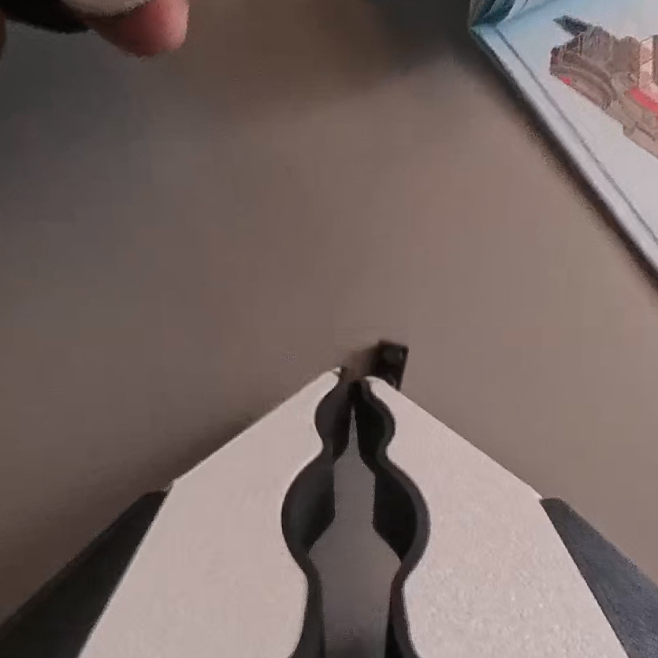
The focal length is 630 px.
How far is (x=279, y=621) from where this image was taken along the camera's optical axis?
0.071 meters

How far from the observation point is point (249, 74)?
196 millimetres

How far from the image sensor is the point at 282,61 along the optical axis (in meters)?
0.199

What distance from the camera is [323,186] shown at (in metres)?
0.184

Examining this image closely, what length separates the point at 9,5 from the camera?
0.162m

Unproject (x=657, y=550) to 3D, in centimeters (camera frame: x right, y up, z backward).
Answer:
(8.4, -5.7, -15.0)

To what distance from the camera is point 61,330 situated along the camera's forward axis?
162mm

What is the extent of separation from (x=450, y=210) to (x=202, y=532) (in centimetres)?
12.7

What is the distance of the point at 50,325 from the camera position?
0.163 meters

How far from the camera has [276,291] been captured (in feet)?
0.560

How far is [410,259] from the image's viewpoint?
0.582ft

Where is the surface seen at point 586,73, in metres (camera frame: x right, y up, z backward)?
(0.078, 0.074, -0.204)

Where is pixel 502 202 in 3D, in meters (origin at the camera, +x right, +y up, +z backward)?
(0.050, 0.034, -0.187)
